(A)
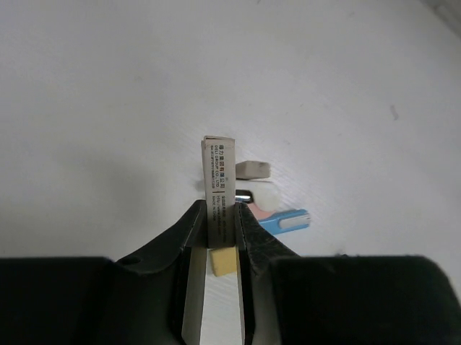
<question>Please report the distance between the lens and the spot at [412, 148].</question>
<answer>~13.3 inches.</answer>
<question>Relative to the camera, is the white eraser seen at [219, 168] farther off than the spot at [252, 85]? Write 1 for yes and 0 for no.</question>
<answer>0</answer>
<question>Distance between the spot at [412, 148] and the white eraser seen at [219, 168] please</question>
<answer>~11.9 inches.</answer>
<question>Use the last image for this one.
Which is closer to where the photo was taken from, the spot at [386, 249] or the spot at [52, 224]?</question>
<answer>The spot at [52, 224].</answer>
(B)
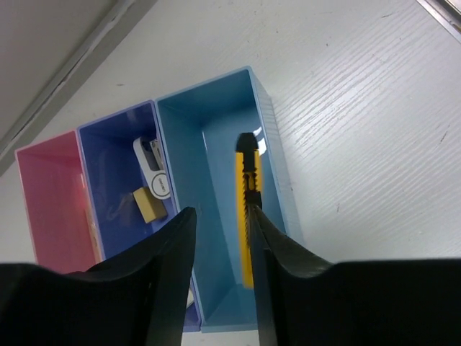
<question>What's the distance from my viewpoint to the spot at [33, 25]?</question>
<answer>~11.4 inches.</answer>
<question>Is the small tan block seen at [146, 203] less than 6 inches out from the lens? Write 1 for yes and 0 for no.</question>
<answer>0</answer>
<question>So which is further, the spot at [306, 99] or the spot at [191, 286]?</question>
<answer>The spot at [306, 99].</answer>
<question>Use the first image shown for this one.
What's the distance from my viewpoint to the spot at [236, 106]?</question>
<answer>~10.7 inches.</answer>
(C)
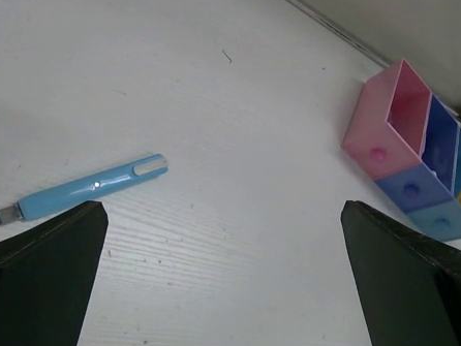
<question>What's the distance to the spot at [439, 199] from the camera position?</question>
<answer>~21.2 inches.</answer>
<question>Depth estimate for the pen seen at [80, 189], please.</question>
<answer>~12.3 inches.</answer>
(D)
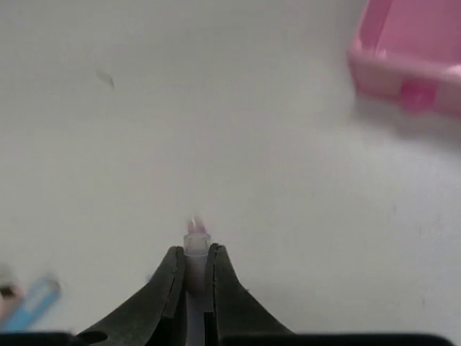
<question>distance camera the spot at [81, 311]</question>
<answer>~13.6 inches.</answer>
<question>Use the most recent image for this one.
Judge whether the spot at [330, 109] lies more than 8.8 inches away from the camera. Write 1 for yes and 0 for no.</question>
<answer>1</answer>
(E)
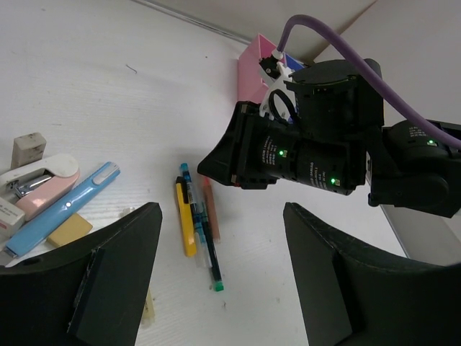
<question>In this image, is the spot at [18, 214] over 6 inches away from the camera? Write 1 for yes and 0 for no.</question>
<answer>1</answer>
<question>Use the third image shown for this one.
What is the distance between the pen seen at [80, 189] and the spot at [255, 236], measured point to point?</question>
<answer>~6.9 inches.</answer>
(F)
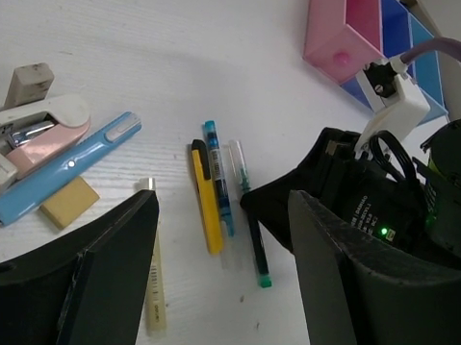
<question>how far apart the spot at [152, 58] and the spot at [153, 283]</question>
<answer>~8.0 inches.</answer>
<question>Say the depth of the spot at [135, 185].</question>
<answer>~11.9 inches.</answer>
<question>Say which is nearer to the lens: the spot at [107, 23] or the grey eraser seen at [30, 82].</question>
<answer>The grey eraser seen at [30, 82].</answer>
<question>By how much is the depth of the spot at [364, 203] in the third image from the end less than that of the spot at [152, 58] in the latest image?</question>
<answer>2.9 inches.</answer>
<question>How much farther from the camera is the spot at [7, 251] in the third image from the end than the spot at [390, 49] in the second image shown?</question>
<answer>6.3 inches.</answer>
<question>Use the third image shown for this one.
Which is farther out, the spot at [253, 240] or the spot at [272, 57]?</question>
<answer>The spot at [272, 57].</answer>
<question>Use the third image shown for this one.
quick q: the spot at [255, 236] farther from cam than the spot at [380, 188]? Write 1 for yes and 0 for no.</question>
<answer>0</answer>
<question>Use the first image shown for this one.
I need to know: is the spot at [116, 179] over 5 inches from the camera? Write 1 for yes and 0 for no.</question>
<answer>1</answer>
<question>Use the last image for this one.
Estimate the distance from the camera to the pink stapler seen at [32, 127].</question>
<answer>~9.9 inches.</answer>
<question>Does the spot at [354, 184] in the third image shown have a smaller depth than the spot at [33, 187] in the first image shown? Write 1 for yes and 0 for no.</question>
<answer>0</answer>
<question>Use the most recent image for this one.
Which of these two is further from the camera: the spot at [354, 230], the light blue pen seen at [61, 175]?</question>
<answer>The light blue pen seen at [61, 175].</answer>
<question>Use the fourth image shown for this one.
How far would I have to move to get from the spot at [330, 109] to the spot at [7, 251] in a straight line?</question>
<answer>~12.3 inches.</answer>
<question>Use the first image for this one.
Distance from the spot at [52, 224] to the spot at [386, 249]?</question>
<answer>~13.0 inches.</answer>
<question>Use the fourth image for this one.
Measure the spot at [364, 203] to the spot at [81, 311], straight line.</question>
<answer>~9.6 inches.</answer>
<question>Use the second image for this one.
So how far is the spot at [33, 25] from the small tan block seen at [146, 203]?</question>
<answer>~8.7 inches.</answer>
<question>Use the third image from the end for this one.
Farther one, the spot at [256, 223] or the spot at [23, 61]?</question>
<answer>The spot at [23, 61].</answer>
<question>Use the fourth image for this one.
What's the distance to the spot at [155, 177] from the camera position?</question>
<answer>~13.2 inches.</answer>
